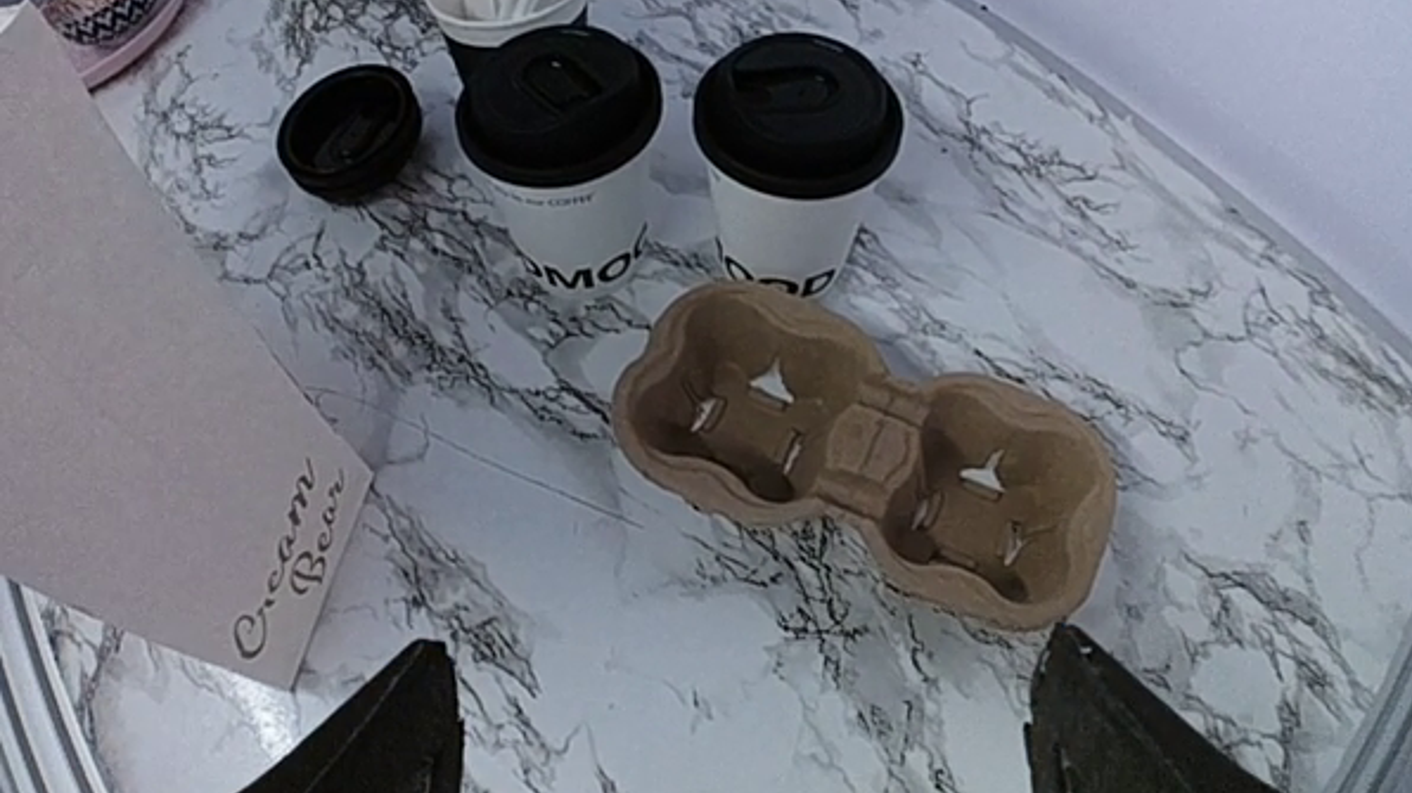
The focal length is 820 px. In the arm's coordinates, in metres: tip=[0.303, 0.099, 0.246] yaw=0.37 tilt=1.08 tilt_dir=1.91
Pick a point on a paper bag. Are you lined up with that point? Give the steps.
Paper bag: at (181, 500)
Spot straight below the gripper: (710, 760)
Error right in the image ≈ -0.172 m
Error up in the image ≈ 0.056 m
Image right, in the arm's axes = (cos(yaw), sin(yaw)) = (cos(0.37), sin(0.37)) = (0.932, 0.362)
Image up, in the arm's axes = (-sin(yaw), cos(yaw)) = (-0.362, 0.932)
Move = error right · image right + error up · image up = -0.172 · (0.932, 0.362) + 0.056 · (-0.362, 0.932) = (-0.181, -0.010) m
Target = tip + move = (0.303, 0.099) + (-0.181, -0.010) = (0.122, 0.089) m
Length of the move = √((-0.181)² + (-0.010)²) = 0.181 m
Lined up (within 0.02 m)? 0.181 ≥ 0.02, so no
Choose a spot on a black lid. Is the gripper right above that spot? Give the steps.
Black lid: at (797, 117)
Spot straight below the gripper: (710, 760)
Error right in the image ≈ 0.031 m
Error up in the image ≈ 0.226 m
Image right, in the arm's axes = (cos(yaw), sin(yaw)) = (cos(0.37), sin(0.37)) = (0.932, 0.362)
Image up, in the arm's axes = (-sin(yaw), cos(yaw)) = (-0.362, 0.932)
Move = error right · image right + error up · image up = 0.031 · (0.932, 0.362) + 0.226 · (-0.362, 0.932) = (-0.053, 0.222) m
Target = tip + move = (0.303, 0.099) + (-0.053, 0.222) = (0.250, 0.321) m
Length of the move = √((-0.053)² + 0.222²) = 0.228 m
Lined up (within 0.02 m)? 0.228 ≥ 0.02, so no
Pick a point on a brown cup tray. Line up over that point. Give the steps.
Brown cup tray: at (977, 488)
Spot straight below the gripper: (710, 760)
Error right in the image ≈ 0.121 m
Error up in the image ≈ 0.116 m
Image right, in the arm's axes = (cos(yaw), sin(yaw)) = (cos(0.37), sin(0.37)) = (0.932, 0.362)
Image up, in the arm's axes = (-sin(yaw), cos(yaw)) = (-0.362, 0.932)
Move = error right · image right + error up · image up = 0.121 · (0.932, 0.362) + 0.116 · (-0.362, 0.932) = (0.071, 0.152) m
Target = tip + move = (0.303, 0.099) + (0.071, 0.152) = (0.374, 0.251) m
Length of the move = √(0.071² + 0.152²) = 0.168 m
Lined up before moving (within 0.02 m)? 0.168 ≥ 0.02, so no
